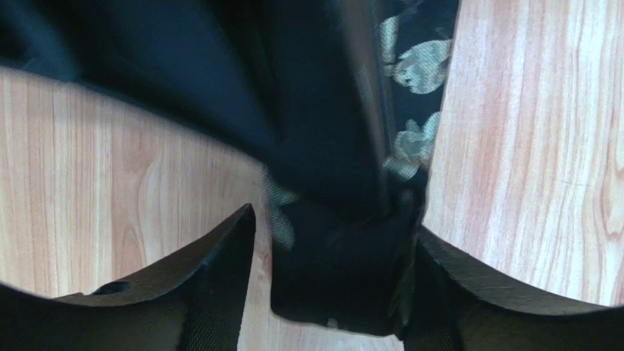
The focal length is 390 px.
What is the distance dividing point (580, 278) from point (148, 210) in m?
0.17

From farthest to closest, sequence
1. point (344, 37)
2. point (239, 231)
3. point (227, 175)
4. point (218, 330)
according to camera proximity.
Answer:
point (227, 175) → point (239, 231) → point (218, 330) → point (344, 37)

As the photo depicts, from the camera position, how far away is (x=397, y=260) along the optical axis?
0.384 ft

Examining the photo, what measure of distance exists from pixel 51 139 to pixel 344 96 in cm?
13.9

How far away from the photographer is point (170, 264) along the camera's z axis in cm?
9.3

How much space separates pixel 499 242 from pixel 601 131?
2.17 inches

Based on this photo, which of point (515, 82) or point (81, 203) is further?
point (81, 203)

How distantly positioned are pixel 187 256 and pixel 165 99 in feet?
0.12

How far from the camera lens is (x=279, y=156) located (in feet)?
0.33

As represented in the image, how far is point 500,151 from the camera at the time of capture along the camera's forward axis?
14.5 centimetres

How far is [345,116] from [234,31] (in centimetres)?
2.9

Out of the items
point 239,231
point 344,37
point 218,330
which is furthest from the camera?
point 239,231

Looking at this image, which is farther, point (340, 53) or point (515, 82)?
point (515, 82)

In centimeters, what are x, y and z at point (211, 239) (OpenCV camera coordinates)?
(-2.8, 1.8, 11.0)

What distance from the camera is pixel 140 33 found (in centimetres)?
8.2

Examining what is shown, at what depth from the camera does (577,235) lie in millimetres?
147

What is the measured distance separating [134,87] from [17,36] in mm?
23

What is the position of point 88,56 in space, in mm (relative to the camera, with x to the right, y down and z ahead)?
(-48, -26, 85)

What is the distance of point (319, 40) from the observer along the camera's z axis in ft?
0.25

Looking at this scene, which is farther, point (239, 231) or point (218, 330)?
point (239, 231)

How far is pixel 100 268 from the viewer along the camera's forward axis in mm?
170

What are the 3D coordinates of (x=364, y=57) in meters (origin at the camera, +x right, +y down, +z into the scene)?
(0.010, -0.023, 0.075)

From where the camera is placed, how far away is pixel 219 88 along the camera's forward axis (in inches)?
3.47
